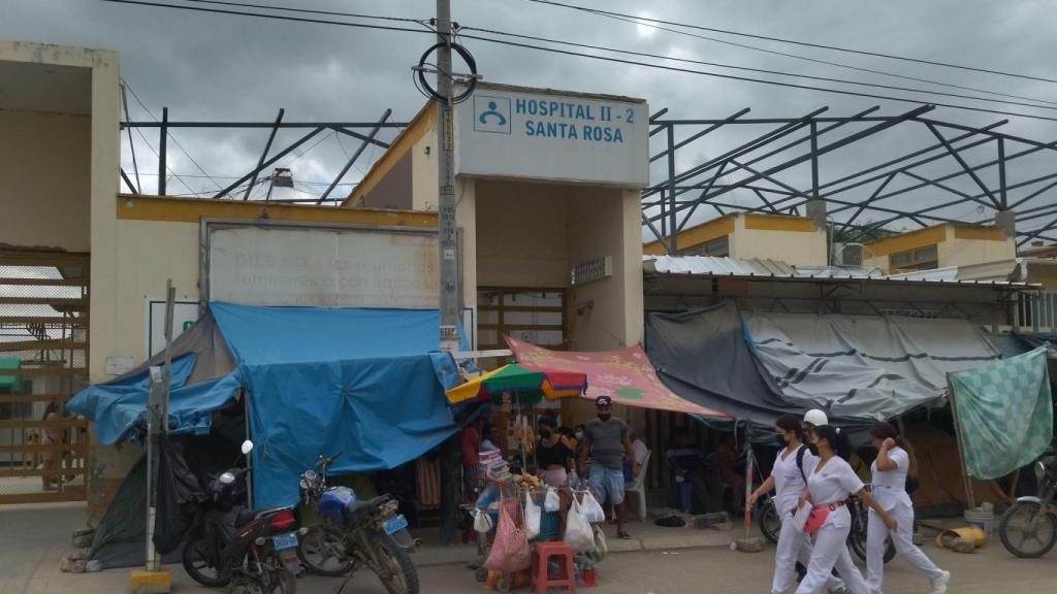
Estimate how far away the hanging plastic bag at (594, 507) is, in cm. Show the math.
Edge pixels: (584, 491), (599, 523)
Physical span: about 33.7 cm
Apparent span = sqrt((599 - 584)^2 + (523 - 491)^2) = 35 px
Focal length: about 910 px
Distance from the camera = focal length * physical span / apparent span = 910 * 33.7 / 35 = 876.2 cm
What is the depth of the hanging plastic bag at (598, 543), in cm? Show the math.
Edge pixels: (601, 527), (596, 561)
Physical span: about 34.3 cm
Apparent span = sqrt((601 - 596)^2 + (561 - 527)^2) = 34 px
Distance from the camera = focal length * physical span / apparent span = 910 * 34.3 / 34 = 918.0 cm
